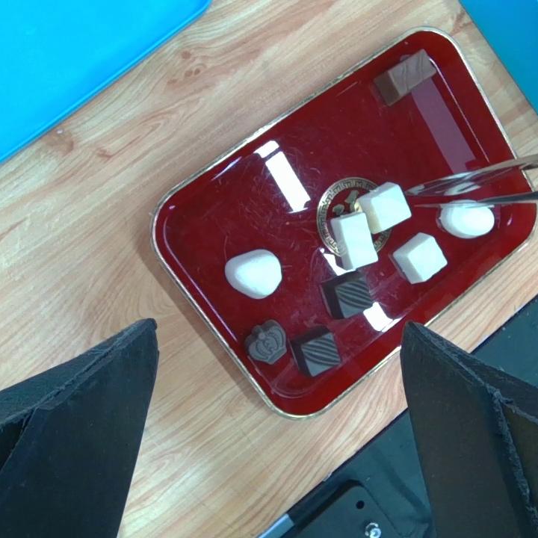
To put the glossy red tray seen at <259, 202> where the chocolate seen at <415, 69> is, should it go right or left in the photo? right
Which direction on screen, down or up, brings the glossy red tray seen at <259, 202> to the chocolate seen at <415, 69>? up
